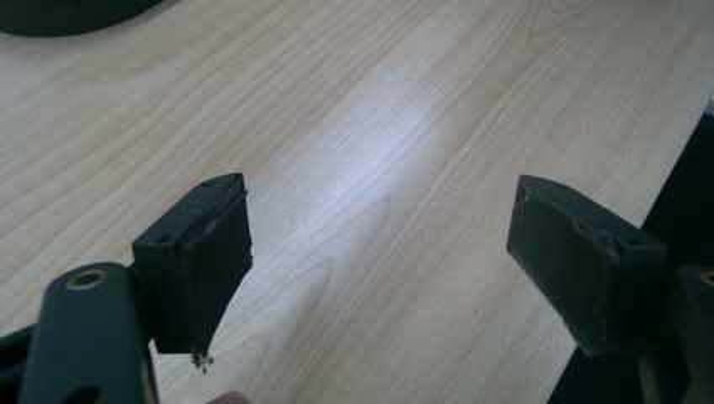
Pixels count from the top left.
Estimate how far from the lens the spot at (5,191) is.
Approximately 16.8 centimeters.
Can you see whether the spot at (170,246) or the spot at (443,212) is farther from the camera?
That's the spot at (443,212).
Estimate the distance from the camera to the spot at (591,249).
About 7.4 centimeters from the camera.
Of the spot at (696,344) and the spot at (364,182), which has the smaller depth?
It looks like the spot at (696,344) is nearer.
How far are the spot at (620,243) and the spot at (443,212) from each other?
Around 10.2 centimeters, point to point.
How far does the camera sit from the spot at (620,243)?
The camera is 6.9 centimeters from the spot at (620,243).
